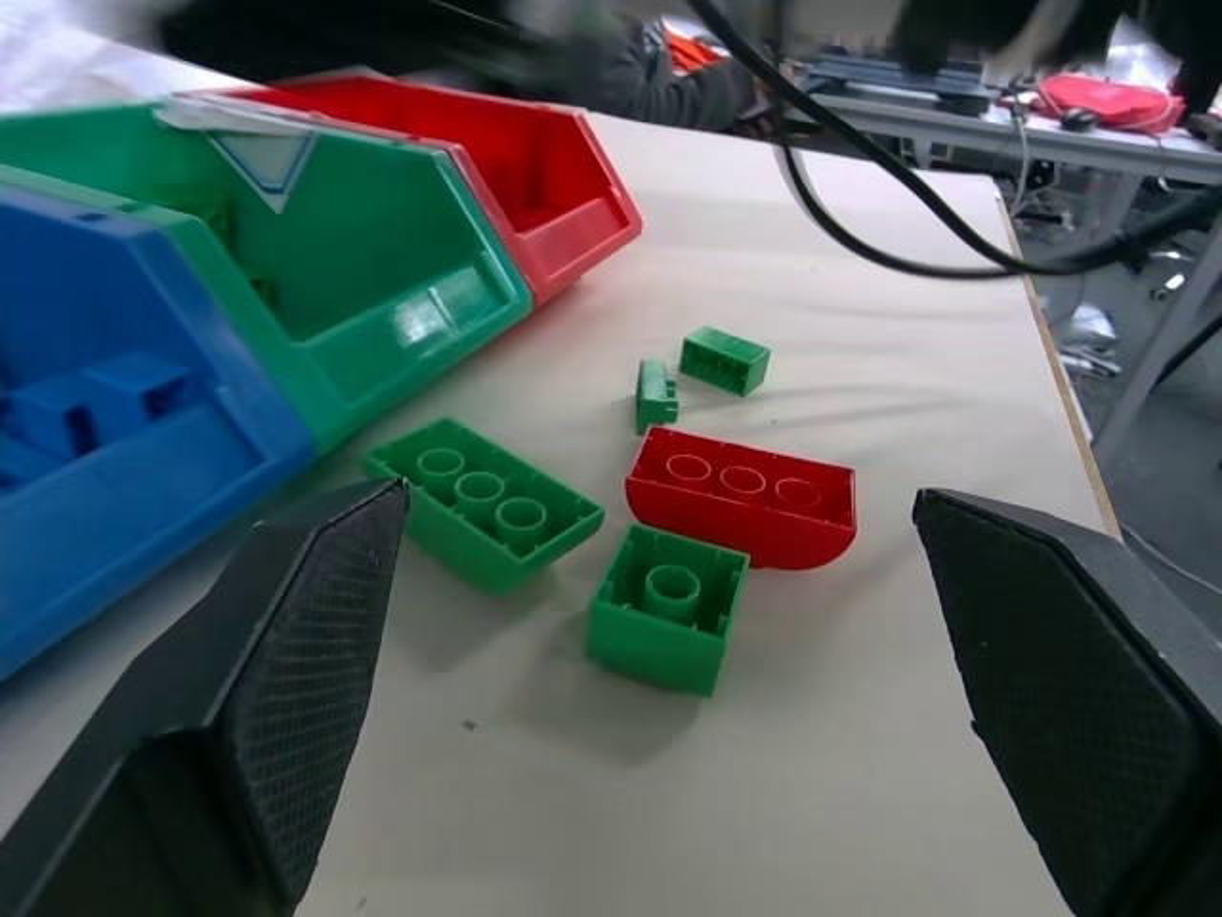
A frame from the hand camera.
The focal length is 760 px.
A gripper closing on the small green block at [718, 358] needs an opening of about 1.9 centimetres.
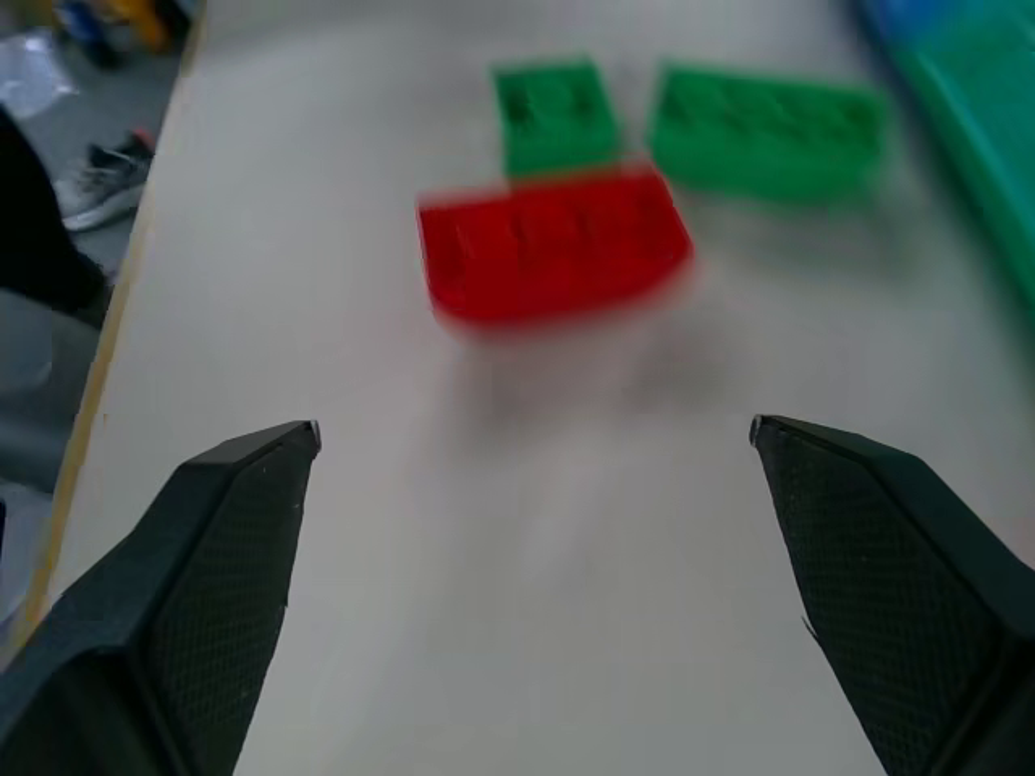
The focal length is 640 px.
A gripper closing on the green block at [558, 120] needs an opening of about 3.0 centimetres.
